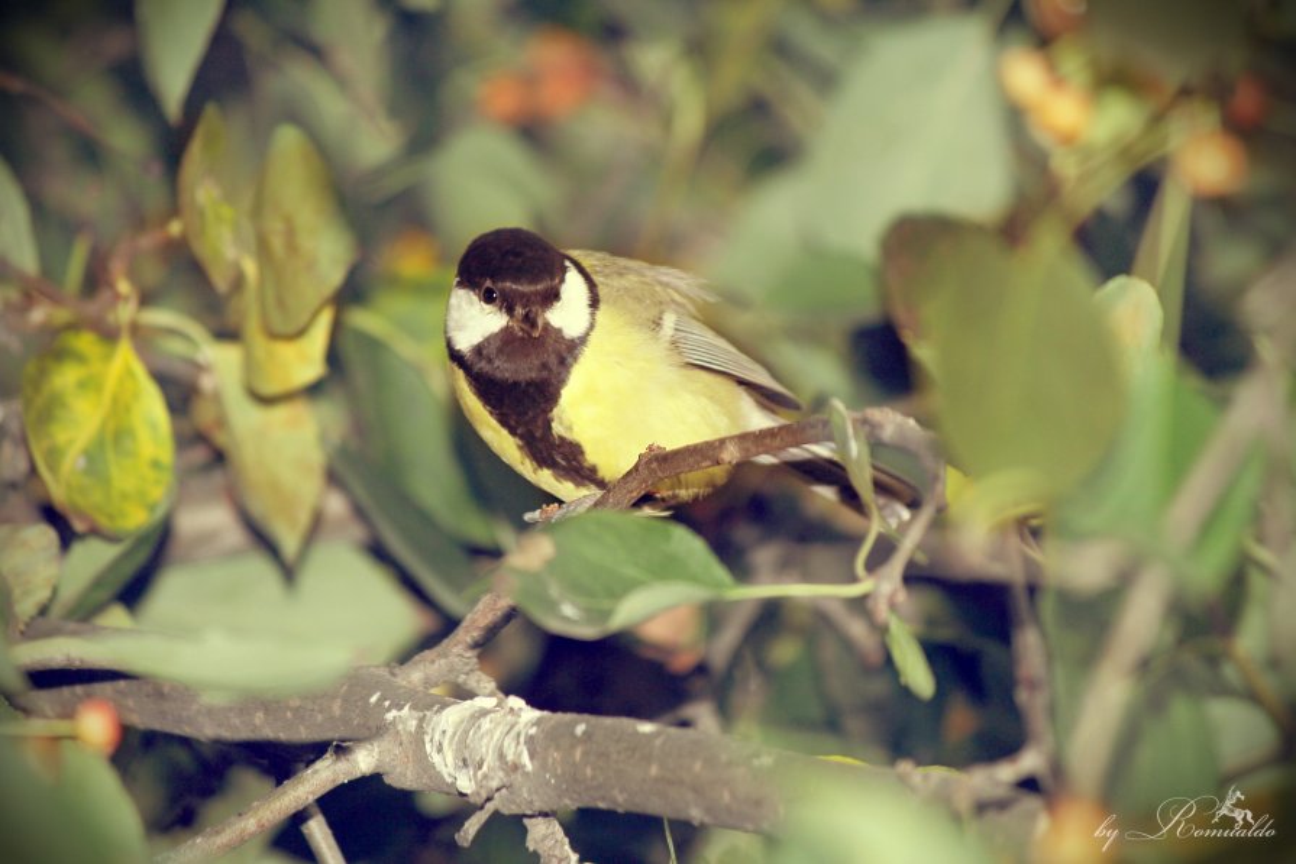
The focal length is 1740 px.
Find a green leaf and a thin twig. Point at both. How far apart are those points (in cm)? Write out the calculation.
Green leaf: at (257, 624), depth ≈ 33.8 cm
Thin twig: at (763, 446), depth ≈ 27.5 cm
Gap across the image ≈ 10.1 cm
Depth gap = 33.8 - 27.5 = 6.3 cm
Straight-line distance = sqrt(gap across the image^2 + depth gap^2) = sqrt(10.1^2 + 6.3^2) = 11.9 cm
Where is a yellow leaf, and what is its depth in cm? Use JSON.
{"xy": [271, 455], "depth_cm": 32.4}
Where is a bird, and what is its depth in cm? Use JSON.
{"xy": [597, 366], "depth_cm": 34.1}
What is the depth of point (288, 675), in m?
0.23
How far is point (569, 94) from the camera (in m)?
0.44
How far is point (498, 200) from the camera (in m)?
0.38
